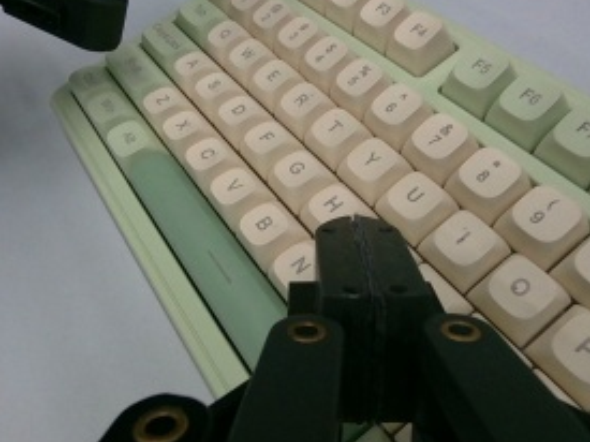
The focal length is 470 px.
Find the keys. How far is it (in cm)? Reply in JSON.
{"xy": [337, 204], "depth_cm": 13.8}
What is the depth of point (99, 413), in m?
0.148
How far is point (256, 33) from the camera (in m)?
0.193
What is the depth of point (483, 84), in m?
0.143
